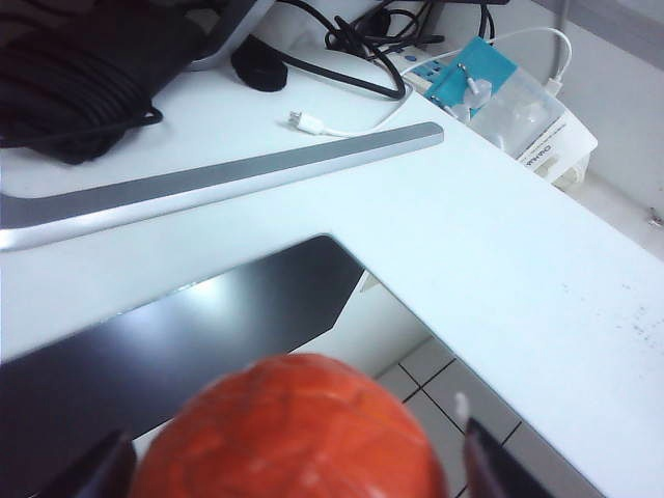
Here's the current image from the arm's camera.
point [437, 116] depth: 40.5 cm
Distance (point [529, 416], point [319, 424]): 15.1 cm
3D distance between point [189, 87] and point [437, 116]: 20.6 cm
depth to point [245, 337]: 18.4 cm
camera depth of point [157, 474]: 8.4 cm
which nearer point [189, 87] vs point [319, 424]: point [319, 424]
proximity winner point [529, 416] vs point [212, 112]: point [529, 416]
measured distance point [157, 474] to point [245, 337]: 9.9 cm
